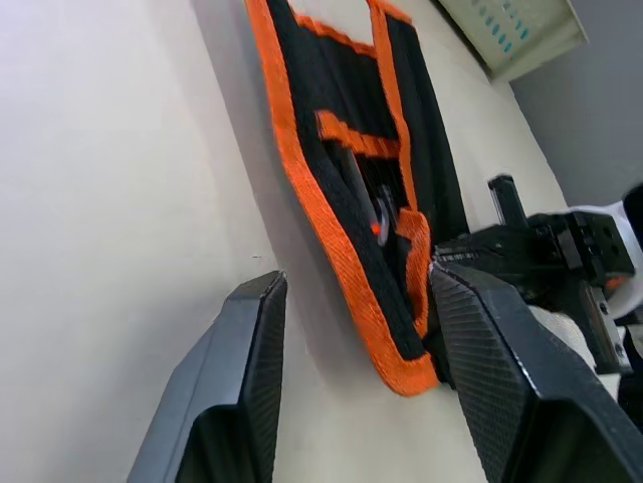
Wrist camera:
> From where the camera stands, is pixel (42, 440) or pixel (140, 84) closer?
pixel (42, 440)
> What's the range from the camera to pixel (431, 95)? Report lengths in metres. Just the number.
0.203
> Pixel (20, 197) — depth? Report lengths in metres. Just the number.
0.089
